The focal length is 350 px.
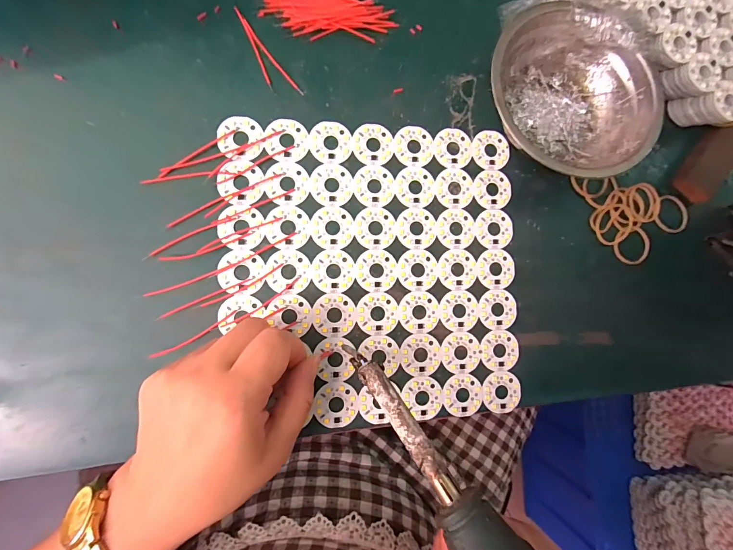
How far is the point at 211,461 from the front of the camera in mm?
171

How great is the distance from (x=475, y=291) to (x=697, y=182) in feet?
0.693

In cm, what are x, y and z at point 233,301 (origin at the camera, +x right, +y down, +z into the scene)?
(-8.9, 1.8, 23.5)

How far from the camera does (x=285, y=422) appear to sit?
0.199 meters

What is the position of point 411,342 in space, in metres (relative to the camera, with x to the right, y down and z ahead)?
(0.033, 0.049, 0.252)

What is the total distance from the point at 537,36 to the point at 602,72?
0.062 m

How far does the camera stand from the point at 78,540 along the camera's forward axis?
17.5 cm

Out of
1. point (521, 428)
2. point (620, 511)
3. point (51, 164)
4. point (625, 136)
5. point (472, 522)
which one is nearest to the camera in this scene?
point (472, 522)

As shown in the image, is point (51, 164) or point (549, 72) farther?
point (549, 72)

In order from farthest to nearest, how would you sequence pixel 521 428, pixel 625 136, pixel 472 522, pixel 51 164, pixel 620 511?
pixel 620 511
pixel 521 428
pixel 625 136
pixel 51 164
pixel 472 522

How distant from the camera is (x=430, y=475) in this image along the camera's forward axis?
0.182 m

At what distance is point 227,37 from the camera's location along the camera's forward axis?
0.248 metres

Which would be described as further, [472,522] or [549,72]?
[549,72]

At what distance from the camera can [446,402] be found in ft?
0.827

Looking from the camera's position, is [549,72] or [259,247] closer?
[259,247]

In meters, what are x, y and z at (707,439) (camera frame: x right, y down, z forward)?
(0.745, 0.359, 0.746)

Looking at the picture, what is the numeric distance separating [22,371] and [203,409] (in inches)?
5.45

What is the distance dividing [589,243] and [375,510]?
0.935 feet

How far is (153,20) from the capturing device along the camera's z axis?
24.0 centimetres

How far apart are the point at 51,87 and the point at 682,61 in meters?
0.449

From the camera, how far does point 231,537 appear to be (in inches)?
10.78

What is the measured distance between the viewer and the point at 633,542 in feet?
2.554

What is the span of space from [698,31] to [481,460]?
0.436 m
